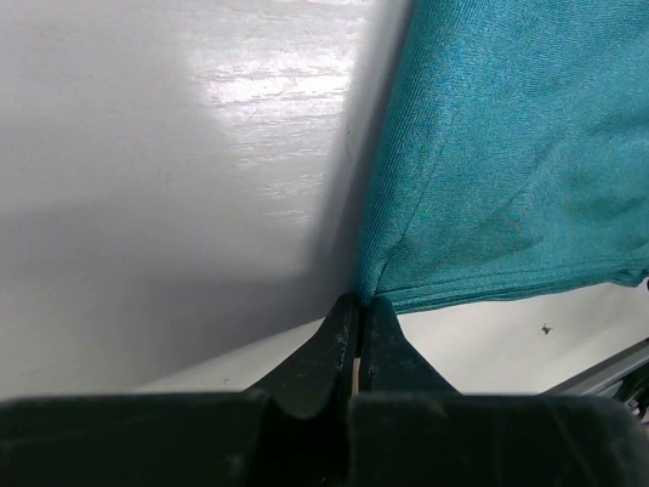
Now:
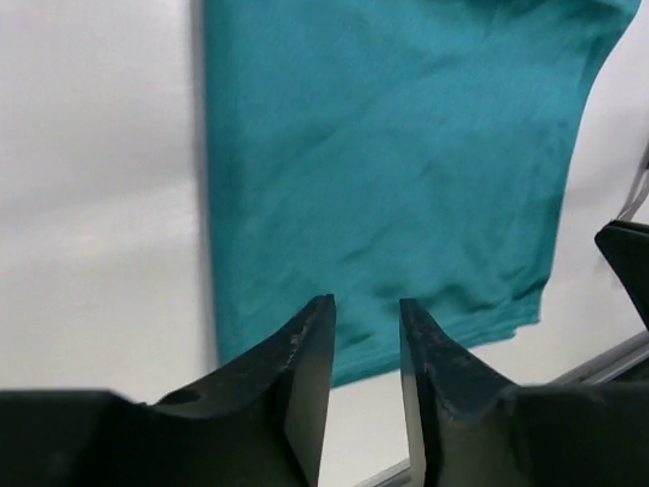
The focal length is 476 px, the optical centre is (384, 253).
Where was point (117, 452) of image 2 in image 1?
on the gripper
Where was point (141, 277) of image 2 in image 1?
[262, 138]
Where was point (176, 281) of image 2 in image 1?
[313, 155]
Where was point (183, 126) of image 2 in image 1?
out of view
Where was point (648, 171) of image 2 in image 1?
out of view
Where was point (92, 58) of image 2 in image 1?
out of view
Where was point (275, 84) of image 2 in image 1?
out of view
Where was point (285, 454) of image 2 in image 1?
on the gripper
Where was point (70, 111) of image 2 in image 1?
out of view
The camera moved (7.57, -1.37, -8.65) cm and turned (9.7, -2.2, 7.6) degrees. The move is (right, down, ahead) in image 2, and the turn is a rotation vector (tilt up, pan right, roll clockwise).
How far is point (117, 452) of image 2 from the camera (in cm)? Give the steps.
In image 1: it moves with the camera, so can't triangulate
Depth ≈ 3.6 cm
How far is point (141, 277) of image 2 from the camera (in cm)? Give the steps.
In image 1: (262, 138)
Lens distortion: small
Without the rotation = (262, 138) rotated by (-9.7, 2.2, -7.6) degrees = (275, 236)
Parallax in x = 275 − 141 = 134 px
Pixels from centre = 275 − 384 = -109 px
Depth = (focal length × move right − pixels from centre × move ahead) ÷ parallax = (476 × 7.57 − (-109) × (-8.65)) ÷ 134 = (3603.32 − 942.85) ÷ 134 = 2660.47 ÷ 134 = 19.9 cm
